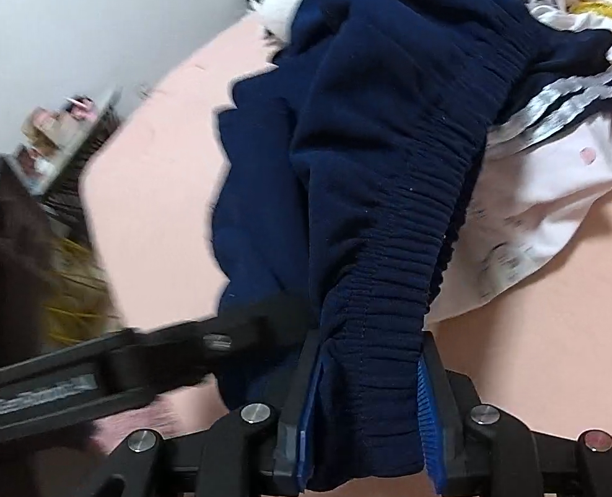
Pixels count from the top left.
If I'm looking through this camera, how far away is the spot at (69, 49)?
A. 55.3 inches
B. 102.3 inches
A. 55.3 inches

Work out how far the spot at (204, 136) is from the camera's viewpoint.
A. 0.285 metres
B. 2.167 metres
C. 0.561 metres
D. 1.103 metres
C. 0.561 metres

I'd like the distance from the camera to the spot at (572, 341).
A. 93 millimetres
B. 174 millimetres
B. 174 millimetres

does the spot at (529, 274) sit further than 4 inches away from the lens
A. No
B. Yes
B. Yes

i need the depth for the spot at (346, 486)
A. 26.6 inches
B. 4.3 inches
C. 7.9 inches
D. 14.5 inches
C. 7.9 inches

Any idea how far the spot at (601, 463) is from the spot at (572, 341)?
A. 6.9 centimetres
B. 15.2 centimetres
B. 15.2 centimetres

